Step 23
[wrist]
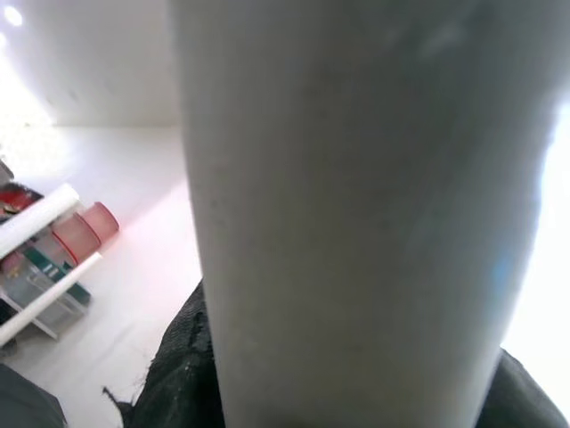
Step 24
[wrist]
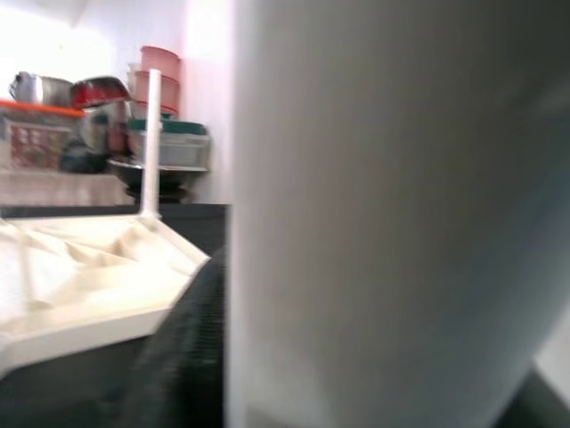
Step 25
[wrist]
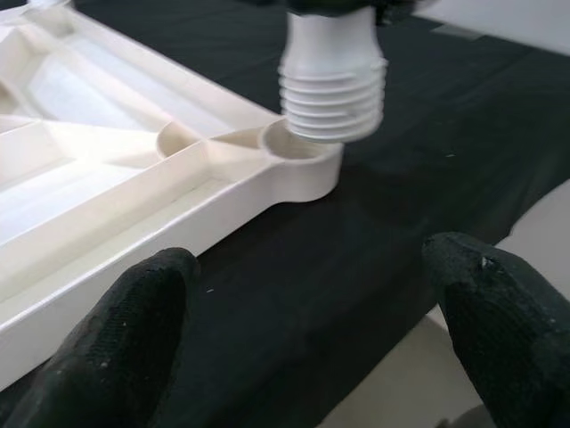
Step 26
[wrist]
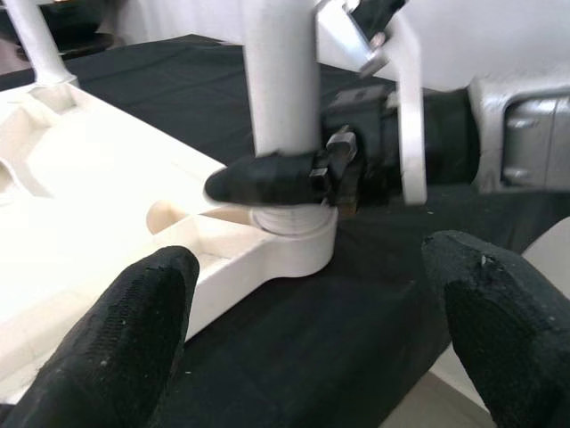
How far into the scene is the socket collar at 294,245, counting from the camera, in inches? 9.5
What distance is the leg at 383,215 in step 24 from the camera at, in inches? 2.4
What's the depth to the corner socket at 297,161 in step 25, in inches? 9.1
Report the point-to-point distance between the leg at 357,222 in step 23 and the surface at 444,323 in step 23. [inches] 0.9
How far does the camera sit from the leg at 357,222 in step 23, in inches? 2.1
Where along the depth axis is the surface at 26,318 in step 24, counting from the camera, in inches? 17.0
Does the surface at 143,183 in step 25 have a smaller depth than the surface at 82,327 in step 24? yes
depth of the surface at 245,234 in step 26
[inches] 9.7
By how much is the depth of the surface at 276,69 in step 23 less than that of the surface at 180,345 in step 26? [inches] 1.3
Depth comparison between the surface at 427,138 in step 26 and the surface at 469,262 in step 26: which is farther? surface at 427,138 in step 26
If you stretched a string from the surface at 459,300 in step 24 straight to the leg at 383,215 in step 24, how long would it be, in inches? 0.8
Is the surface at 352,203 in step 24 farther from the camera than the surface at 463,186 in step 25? no
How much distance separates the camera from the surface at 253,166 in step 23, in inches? 2.2
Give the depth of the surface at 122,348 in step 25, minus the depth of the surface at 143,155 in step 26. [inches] -11.8
